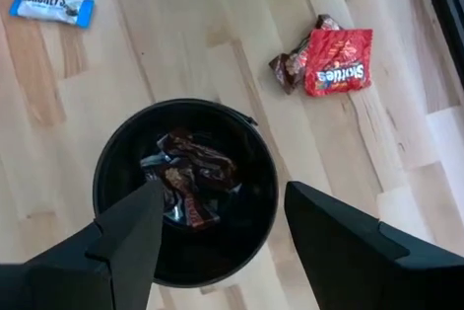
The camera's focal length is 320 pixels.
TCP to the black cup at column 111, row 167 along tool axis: 15 cm
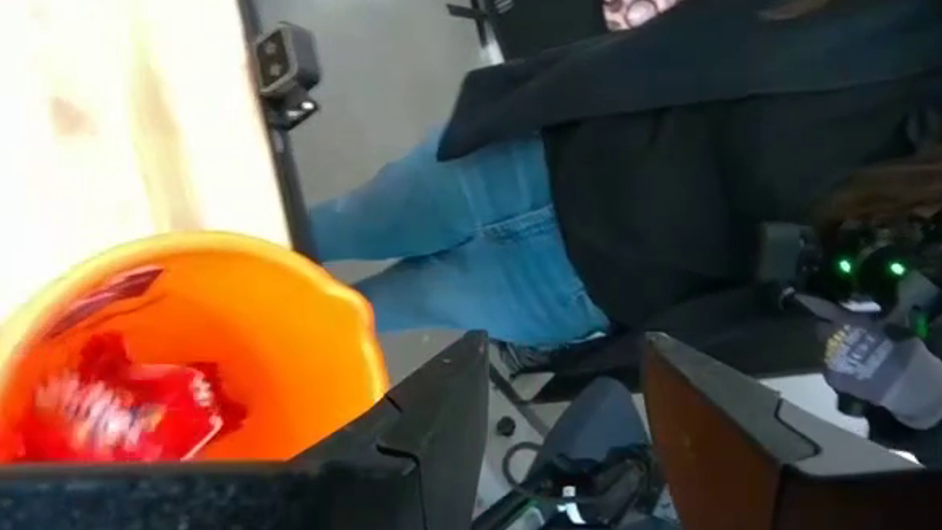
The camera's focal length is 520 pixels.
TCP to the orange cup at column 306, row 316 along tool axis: 16 cm
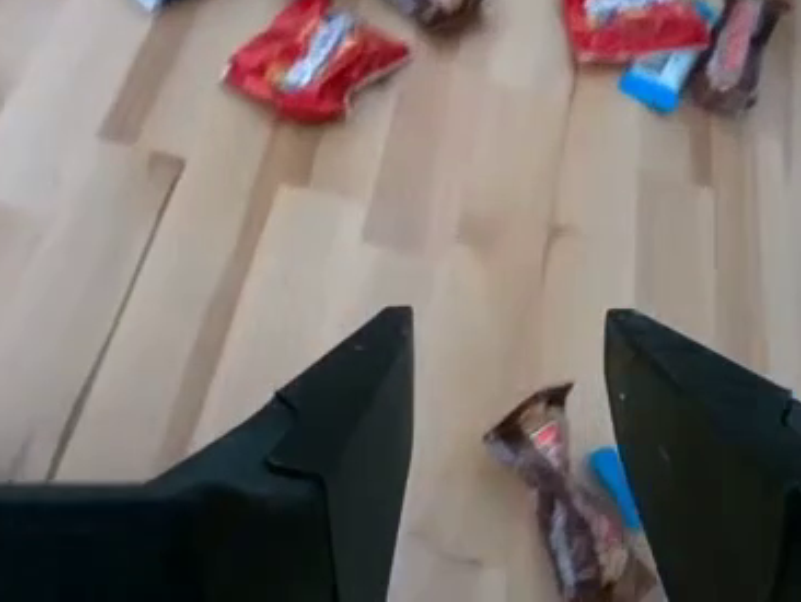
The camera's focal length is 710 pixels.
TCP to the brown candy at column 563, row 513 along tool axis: 12 cm
